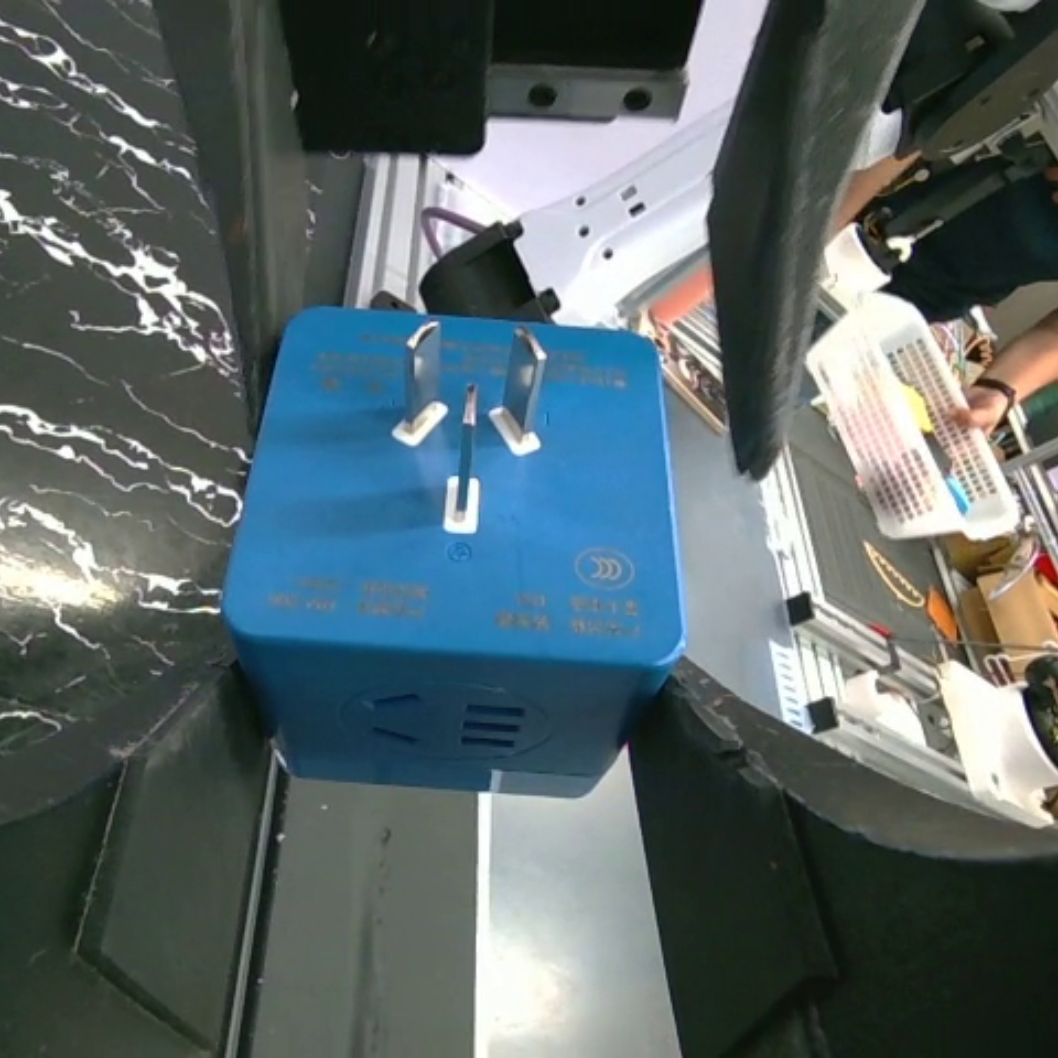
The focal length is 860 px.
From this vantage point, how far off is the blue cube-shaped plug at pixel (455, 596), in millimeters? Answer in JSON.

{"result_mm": 109}

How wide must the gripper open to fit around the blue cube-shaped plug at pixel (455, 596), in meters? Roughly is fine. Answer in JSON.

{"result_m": 0.06}

